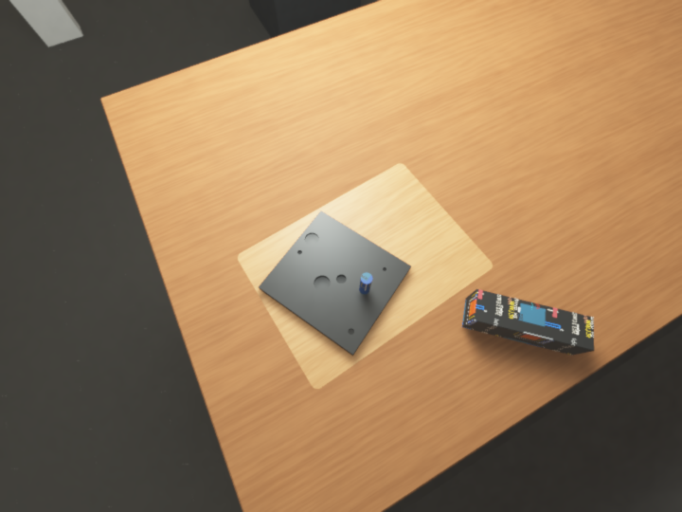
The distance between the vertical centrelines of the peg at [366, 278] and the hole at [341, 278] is 34 mm.
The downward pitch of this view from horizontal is 67 deg.
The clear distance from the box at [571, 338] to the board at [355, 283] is 82 mm.
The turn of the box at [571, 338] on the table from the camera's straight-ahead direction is 74 deg.
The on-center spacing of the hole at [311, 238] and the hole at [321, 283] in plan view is 67 mm.
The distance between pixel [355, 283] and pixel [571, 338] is 261 mm.
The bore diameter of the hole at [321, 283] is 22 mm.
